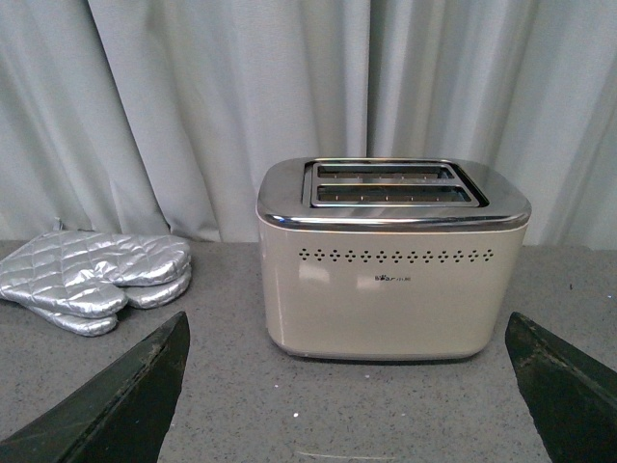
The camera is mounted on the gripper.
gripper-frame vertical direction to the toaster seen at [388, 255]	down
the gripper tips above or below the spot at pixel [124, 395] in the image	above
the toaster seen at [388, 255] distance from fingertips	23.7 cm
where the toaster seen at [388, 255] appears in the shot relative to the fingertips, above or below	above
